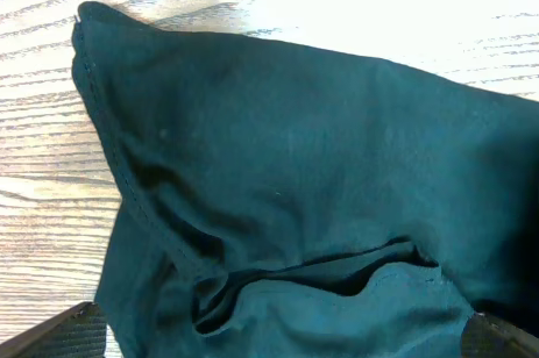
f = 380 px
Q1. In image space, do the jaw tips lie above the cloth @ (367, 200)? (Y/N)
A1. N.

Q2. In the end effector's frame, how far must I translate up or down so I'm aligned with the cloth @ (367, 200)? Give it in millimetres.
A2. Move 23 millimetres down.

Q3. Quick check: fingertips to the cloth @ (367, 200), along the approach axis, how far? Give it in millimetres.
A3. 111 millimetres in the pointing direction.

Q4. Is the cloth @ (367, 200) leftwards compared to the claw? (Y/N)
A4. N.

